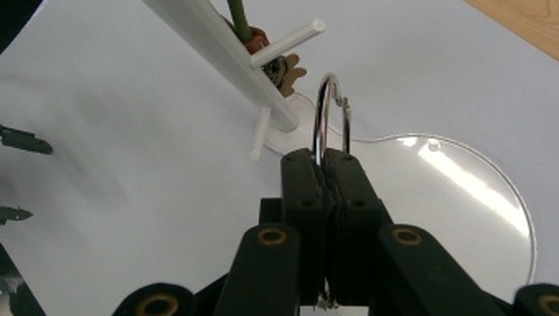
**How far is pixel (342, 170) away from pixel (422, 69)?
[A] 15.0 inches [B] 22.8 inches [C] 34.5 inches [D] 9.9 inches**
D

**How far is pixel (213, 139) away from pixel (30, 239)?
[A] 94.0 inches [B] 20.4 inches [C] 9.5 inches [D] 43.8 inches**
C

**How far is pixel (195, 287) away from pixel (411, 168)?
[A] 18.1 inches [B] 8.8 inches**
B

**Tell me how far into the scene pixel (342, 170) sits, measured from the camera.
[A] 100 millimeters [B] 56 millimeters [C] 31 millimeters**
A

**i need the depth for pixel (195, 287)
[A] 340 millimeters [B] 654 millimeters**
A

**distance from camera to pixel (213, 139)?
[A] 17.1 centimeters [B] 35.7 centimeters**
B

